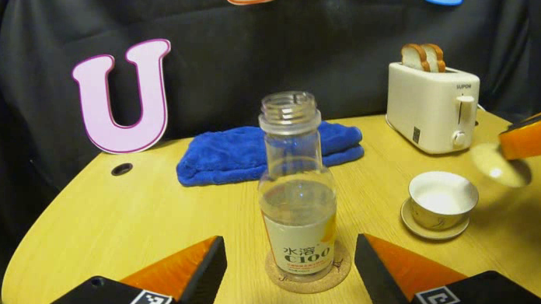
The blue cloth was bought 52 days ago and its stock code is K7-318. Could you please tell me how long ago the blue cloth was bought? 52 days ago
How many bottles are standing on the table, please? One bottle
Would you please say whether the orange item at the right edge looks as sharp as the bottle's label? No, the orange item at the right edge looks blurrier than the bottle's label.
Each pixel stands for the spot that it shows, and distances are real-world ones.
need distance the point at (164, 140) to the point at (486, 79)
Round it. about 95 cm
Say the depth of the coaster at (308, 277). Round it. about 20 cm
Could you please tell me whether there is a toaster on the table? Yes, there is a toaster on the table.
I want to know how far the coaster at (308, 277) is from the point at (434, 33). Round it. about 65 cm
